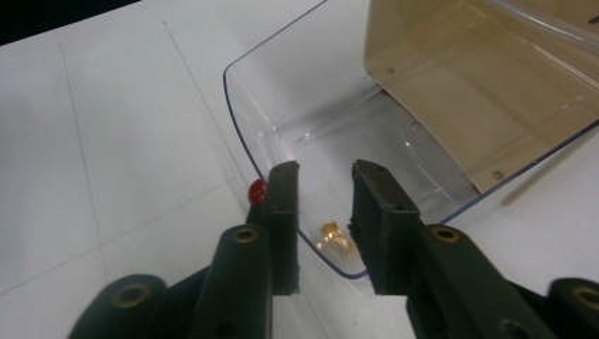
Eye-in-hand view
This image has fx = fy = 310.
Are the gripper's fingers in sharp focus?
No, the gripper's fingers look a little blurry.
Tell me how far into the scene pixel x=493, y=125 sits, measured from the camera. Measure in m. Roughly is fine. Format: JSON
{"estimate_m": 0.18}
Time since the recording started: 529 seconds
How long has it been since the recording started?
It has been 529 seconds since the recording started.
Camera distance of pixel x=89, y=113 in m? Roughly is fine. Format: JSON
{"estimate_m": 0.23}
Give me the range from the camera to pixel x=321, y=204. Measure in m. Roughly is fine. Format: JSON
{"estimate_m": 0.18}
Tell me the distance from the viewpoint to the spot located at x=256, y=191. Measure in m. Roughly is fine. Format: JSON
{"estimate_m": 0.14}
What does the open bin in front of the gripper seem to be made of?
It seems to be made of clear plastic.
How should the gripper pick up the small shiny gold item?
Grip it gently and lift slowly.
